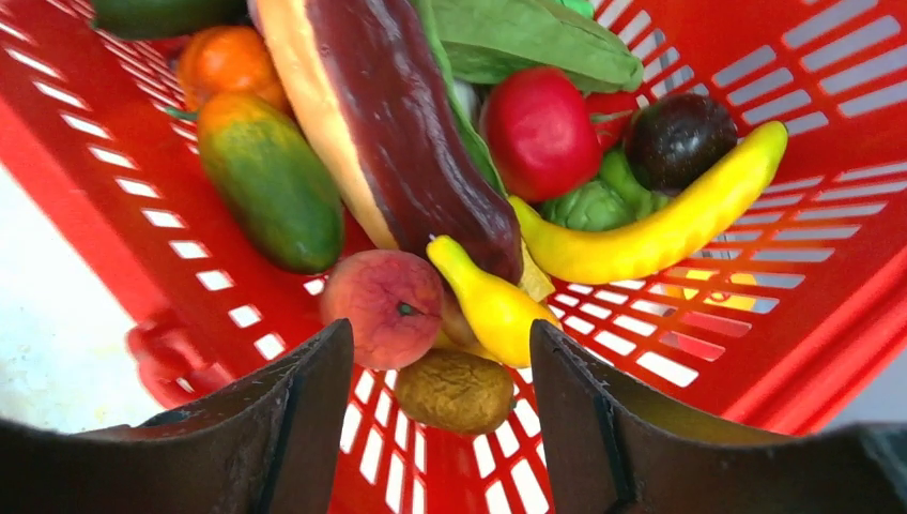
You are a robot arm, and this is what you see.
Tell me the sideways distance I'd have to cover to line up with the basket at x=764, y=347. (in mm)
125 mm to the right

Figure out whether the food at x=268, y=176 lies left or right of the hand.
Left

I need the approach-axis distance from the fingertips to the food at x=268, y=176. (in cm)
8.4 cm

